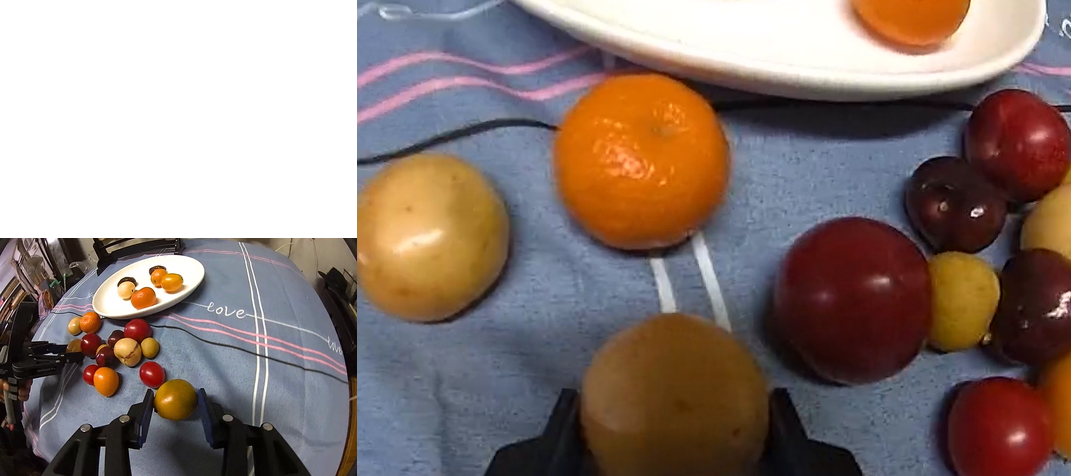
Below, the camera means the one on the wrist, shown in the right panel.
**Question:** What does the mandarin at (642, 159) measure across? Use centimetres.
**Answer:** 4.5 centimetres

